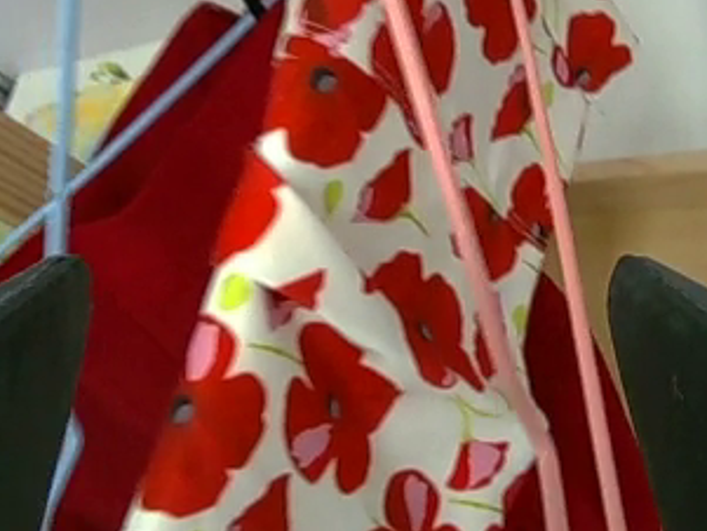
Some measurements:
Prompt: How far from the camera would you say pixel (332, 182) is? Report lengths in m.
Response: 0.318 m.

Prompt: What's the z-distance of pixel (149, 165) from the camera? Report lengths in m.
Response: 0.416 m.

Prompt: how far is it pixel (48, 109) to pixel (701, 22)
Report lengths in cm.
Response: 68.2 cm.

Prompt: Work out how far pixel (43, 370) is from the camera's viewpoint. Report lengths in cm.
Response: 13.1 cm.

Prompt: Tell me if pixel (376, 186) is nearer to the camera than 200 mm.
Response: Nope.

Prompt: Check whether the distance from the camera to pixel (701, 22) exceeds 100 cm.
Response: Nope.

